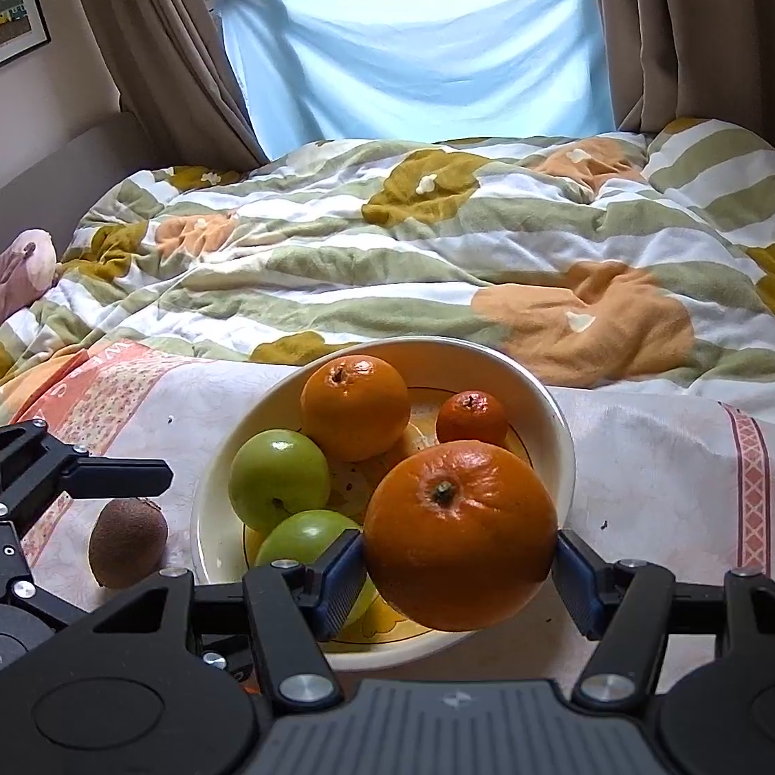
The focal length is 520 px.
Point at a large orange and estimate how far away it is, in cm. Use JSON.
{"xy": [461, 527], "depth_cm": 11.7}
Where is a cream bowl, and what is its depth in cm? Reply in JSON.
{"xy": [438, 368], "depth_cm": 30.3}
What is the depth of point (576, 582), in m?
0.107
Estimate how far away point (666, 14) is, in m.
0.703
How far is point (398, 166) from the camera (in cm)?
95.7
